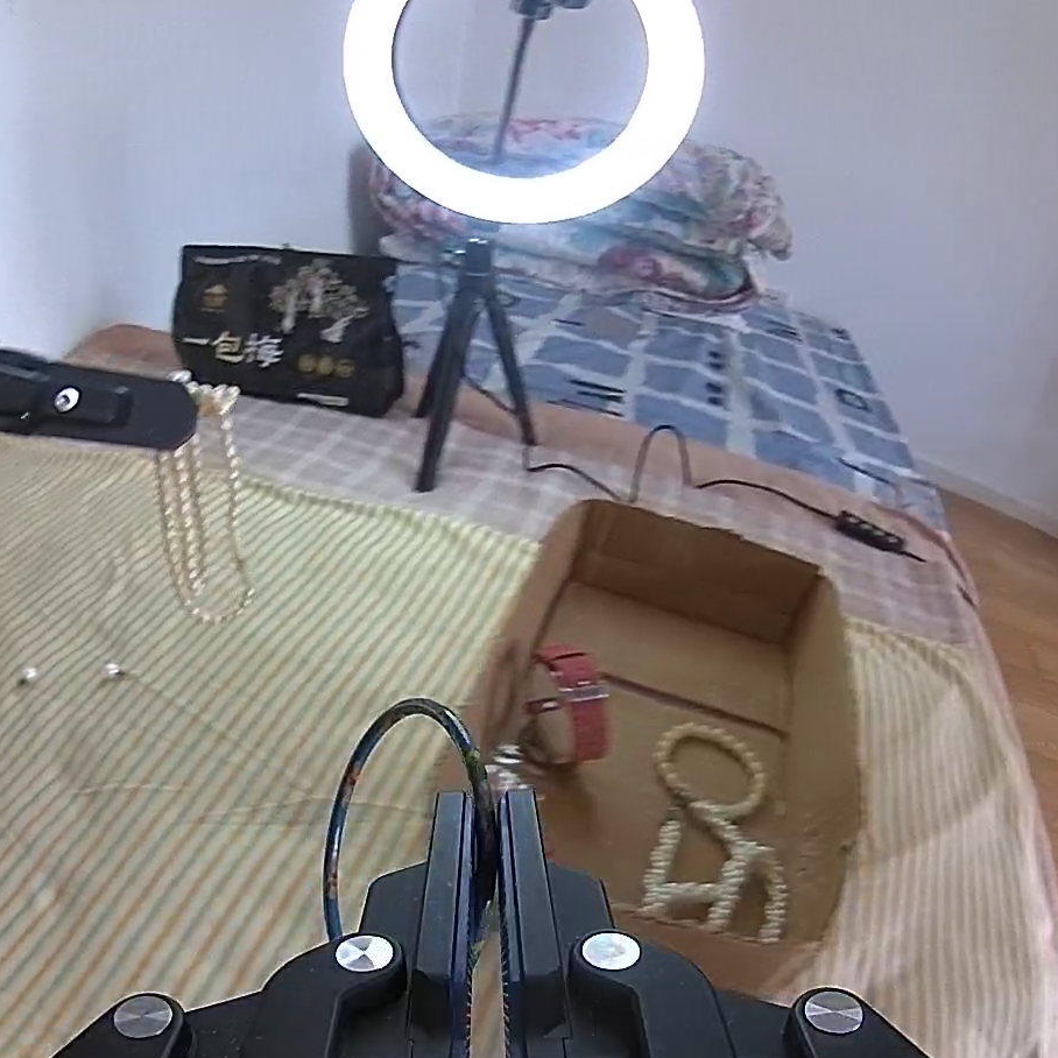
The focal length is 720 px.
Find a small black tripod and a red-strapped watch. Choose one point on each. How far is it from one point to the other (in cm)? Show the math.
Small black tripod: at (475, 290), depth ≈ 51.9 cm
Red-strapped watch: at (554, 743), depth ≈ 34.3 cm
Gap across the image ≈ 32.1 cm
Depth gap = 51.9 - 34.3 = 17.6 cm
Straight-line distance = √(gap across the image² + depth gap²) = √(32.1² + 17.6²) = 36.6 cm
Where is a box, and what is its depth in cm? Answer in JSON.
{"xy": [696, 622], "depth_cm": 44.5}
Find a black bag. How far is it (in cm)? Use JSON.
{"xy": [275, 322], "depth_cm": 60.9}
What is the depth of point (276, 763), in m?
0.335
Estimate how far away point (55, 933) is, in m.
0.248
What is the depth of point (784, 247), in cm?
102.7
